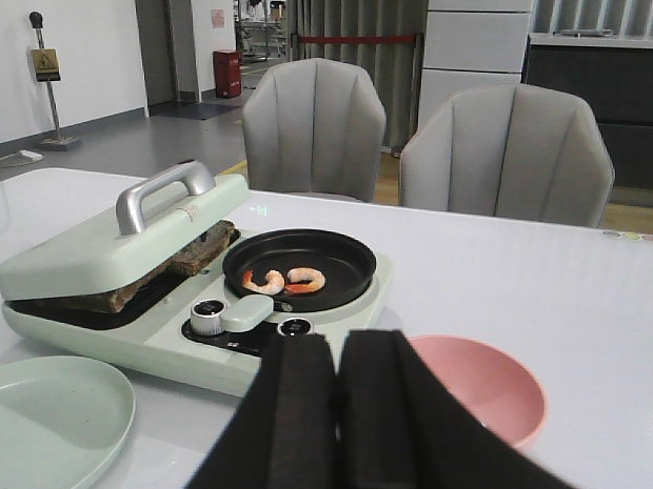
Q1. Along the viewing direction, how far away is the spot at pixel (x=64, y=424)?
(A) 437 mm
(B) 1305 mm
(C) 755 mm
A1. A

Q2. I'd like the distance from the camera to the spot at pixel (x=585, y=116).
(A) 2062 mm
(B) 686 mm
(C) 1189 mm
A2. C

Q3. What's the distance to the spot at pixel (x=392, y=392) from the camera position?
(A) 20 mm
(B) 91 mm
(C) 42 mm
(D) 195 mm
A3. B

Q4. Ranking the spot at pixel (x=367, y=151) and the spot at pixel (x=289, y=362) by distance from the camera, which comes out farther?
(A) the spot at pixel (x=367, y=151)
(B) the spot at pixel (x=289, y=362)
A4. A

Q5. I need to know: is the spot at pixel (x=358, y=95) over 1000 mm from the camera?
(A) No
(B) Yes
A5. B

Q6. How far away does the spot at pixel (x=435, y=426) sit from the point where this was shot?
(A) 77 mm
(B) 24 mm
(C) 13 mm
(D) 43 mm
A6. A

